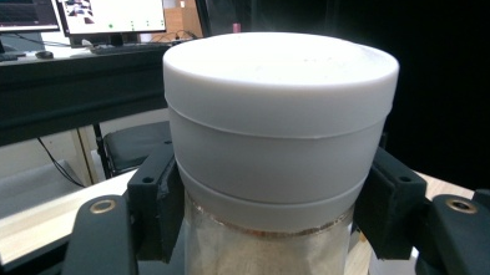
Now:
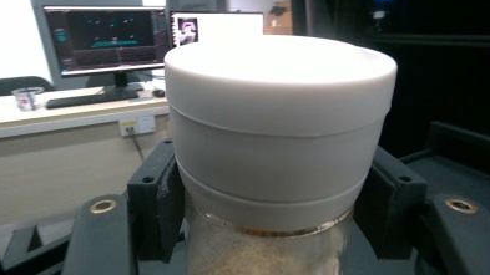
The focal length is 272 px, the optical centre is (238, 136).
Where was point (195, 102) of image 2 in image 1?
on the gripper
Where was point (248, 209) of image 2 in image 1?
moved
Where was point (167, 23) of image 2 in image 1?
out of view
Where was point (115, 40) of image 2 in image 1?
out of view
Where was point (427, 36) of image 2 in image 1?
out of view
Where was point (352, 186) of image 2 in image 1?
on the gripper
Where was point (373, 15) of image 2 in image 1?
out of view
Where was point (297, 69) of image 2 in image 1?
on the gripper
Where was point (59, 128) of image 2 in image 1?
out of view
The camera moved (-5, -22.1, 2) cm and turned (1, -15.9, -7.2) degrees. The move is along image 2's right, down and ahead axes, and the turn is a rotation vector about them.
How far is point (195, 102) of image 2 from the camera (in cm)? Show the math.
Same point in image 1: it moves with the camera, so can't triangulate
Estimated depth ≈ 5.9 cm
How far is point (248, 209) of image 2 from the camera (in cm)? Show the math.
Same point in image 1: it moved, so can't triangulate
Estimated depth ≈ 6.7 cm
